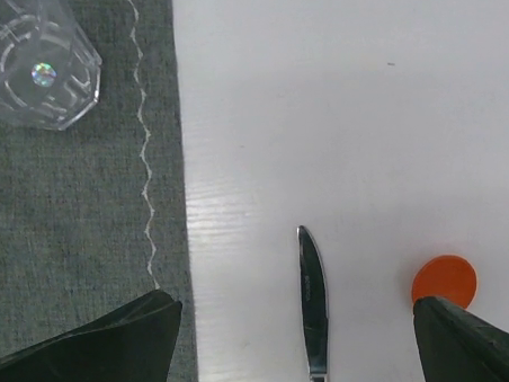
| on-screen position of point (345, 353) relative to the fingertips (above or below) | Below |
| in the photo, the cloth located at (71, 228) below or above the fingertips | Above |
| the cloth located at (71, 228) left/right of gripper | Left |
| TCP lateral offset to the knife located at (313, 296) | Right by 0.9 cm |
